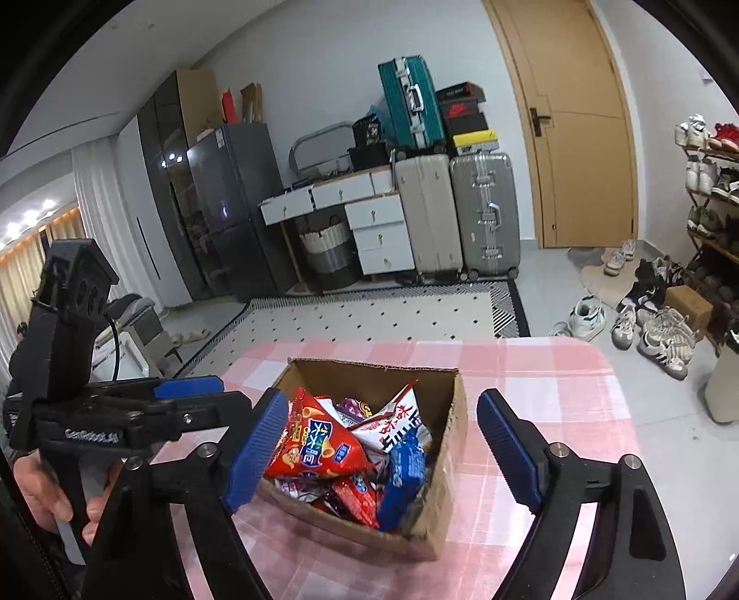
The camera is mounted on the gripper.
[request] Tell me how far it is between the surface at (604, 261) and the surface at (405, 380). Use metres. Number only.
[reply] 2.3
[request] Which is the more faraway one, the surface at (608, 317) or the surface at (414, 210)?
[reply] surface at (414, 210)
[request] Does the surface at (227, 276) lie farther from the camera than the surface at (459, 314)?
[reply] yes
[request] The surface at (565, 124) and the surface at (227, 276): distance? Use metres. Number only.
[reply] 3.3
